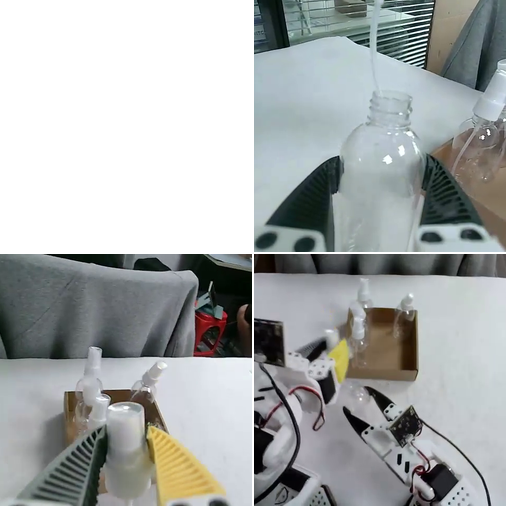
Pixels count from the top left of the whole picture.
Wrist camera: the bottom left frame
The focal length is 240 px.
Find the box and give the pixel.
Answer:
(71, 412)

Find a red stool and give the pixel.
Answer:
[210,327]

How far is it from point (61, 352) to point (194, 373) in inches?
12.29

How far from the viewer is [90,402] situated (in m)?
0.288

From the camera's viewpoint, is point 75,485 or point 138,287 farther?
point 138,287

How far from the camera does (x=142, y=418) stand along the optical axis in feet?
0.396

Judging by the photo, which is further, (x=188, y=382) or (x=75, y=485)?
(x=188, y=382)

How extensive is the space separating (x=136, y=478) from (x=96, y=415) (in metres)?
0.152

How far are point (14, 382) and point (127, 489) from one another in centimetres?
38.7

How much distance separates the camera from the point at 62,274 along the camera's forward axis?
42.2 cm

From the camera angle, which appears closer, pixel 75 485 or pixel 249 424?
pixel 75 485

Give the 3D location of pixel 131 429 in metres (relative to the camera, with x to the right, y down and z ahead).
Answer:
(0.003, 0.024, 0.116)

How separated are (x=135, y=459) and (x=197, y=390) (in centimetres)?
43.2

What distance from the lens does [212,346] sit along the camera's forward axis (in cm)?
175.4

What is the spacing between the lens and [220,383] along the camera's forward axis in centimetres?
55.8

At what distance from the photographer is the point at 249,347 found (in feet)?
5.383

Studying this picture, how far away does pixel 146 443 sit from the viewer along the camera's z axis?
12.5cm

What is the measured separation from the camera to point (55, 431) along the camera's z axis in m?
0.390

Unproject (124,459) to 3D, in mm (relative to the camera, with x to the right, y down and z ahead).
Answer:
(-1, 40, 120)
